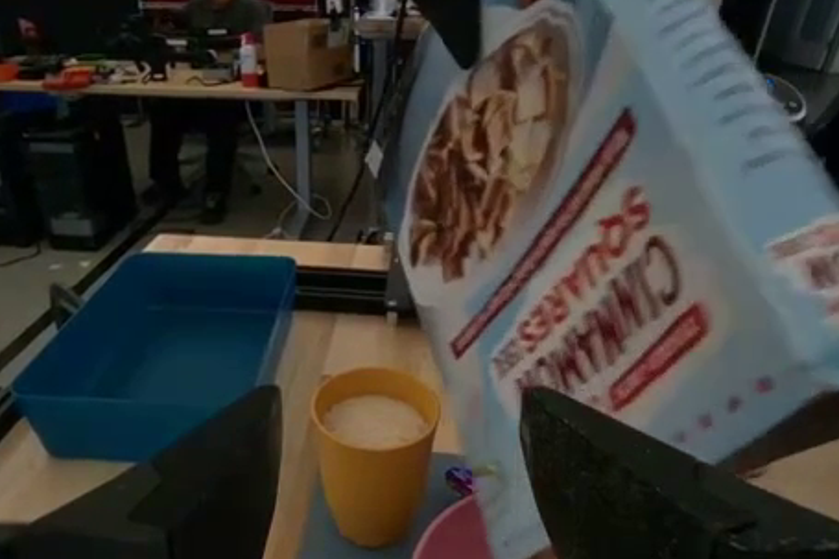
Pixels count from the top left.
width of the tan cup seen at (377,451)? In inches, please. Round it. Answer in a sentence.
The tan cup seen at (377,451) measures 3 inches across.

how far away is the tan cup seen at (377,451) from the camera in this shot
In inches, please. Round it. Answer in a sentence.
The depth of the tan cup seen at (377,451) is 13 inches.

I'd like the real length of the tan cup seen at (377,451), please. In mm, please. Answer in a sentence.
The length of the tan cup seen at (377,451) is about 116 millimetres.

